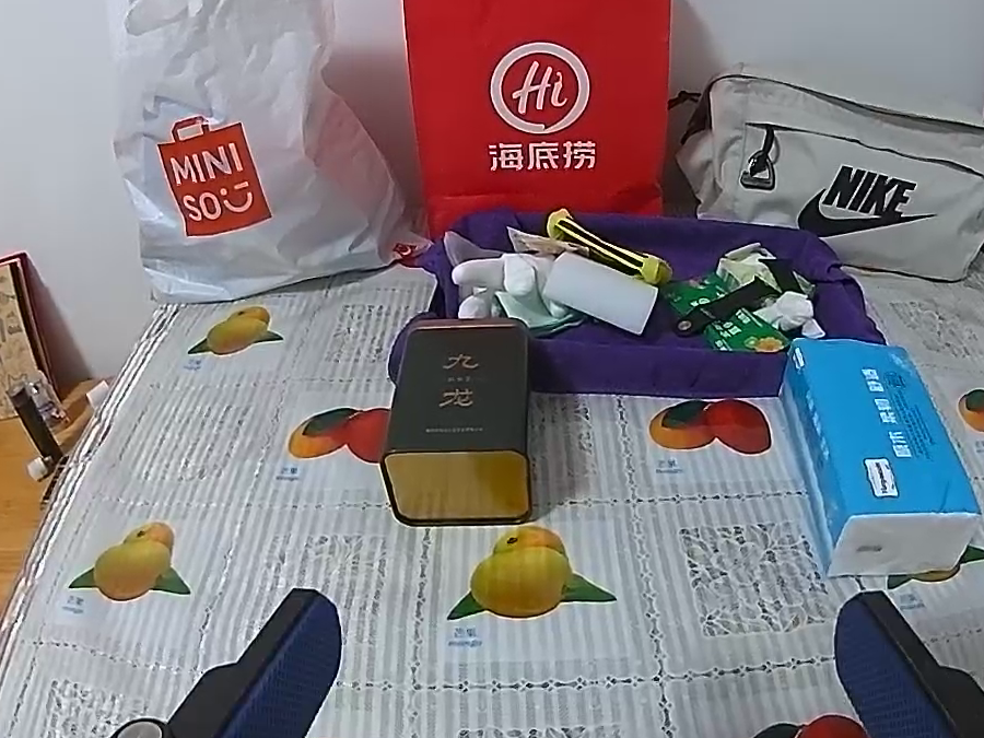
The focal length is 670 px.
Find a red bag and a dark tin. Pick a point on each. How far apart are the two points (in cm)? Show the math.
Red bag: at (537, 93), depth ≈ 53.3 cm
Dark tin: at (460, 426), depth ≈ 35.5 cm
Gap across the image ≈ 28.5 cm
Depth gap = 53.3 − 35.5 = 17.8 cm
Straight-line distance = √(gap across the image² + depth gap²) = √(28.5² + 17.8²) = 33.6 cm
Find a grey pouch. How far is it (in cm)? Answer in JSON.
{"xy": [852, 180], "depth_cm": 58.0}
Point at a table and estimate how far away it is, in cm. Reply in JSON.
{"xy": [600, 705], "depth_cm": 30.2}
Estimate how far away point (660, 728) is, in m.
0.293
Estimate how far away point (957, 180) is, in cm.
57.8
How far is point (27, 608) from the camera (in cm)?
30.4
